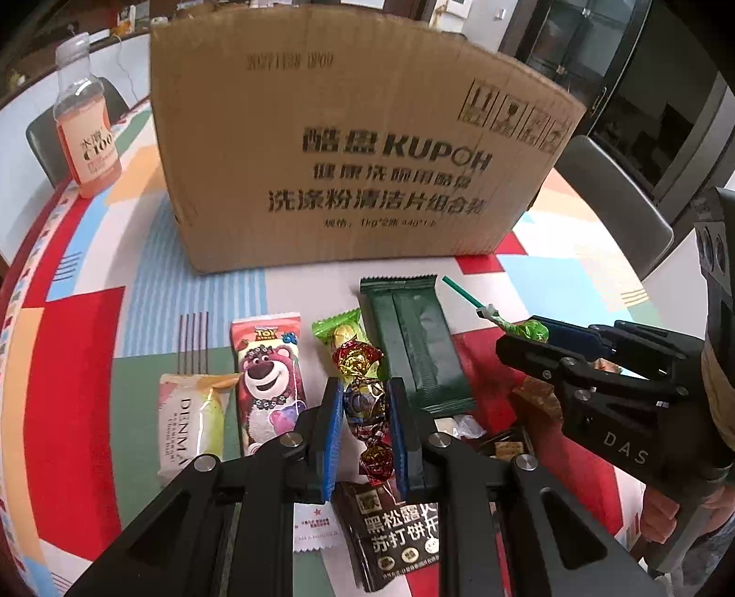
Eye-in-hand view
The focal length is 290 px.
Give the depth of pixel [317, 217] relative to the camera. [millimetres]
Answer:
150
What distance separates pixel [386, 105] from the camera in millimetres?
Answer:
103
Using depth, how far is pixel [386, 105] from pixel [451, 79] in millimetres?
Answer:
32
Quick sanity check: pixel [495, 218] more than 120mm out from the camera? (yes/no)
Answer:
Yes
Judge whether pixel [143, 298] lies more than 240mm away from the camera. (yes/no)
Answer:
No
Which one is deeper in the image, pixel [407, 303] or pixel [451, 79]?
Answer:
pixel [407, 303]
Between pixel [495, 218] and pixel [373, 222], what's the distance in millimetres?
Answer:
92
